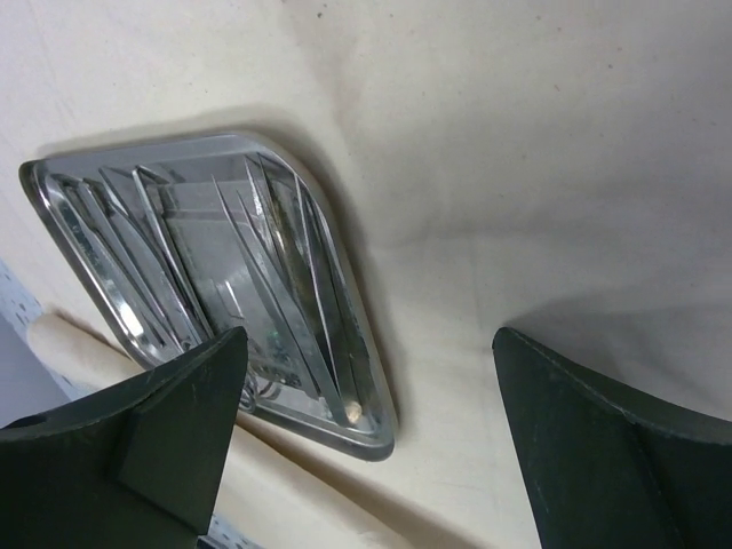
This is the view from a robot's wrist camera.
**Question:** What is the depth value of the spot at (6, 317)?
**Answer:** 0.59 m

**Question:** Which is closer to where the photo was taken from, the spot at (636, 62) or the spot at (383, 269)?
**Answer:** the spot at (636, 62)

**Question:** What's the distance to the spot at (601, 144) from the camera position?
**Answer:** 0.10 m

